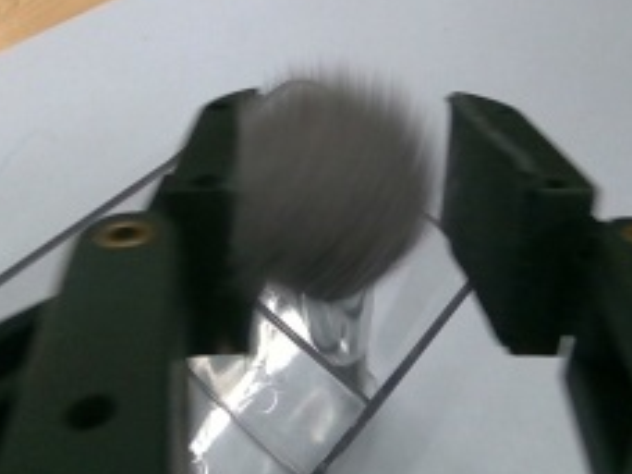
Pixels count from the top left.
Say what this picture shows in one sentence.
A blurry, fuzzy grey-brown object sits between the dark jaws of a gripper, above a pale surface with dark lines and something clear and shiny on it.
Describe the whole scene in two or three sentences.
Two dark gripper jaws reach in from the left and right, with a blurred, fuzzy grey-brown object between them. Below is a pale surface crossed by thin dark lines, with a shiny, transparent plastic-like item near the bottom. A bit of wood-coloured surface shows in the top left corner.
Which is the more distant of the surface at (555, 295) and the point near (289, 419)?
the point near (289, 419)
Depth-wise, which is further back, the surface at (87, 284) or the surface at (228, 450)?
the surface at (228, 450)
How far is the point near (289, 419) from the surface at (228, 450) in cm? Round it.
2 cm
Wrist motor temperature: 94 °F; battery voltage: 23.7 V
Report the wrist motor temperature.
94 °F
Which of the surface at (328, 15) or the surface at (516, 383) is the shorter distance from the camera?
the surface at (516, 383)
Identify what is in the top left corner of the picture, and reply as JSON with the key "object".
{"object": "wood-coloured surface"}
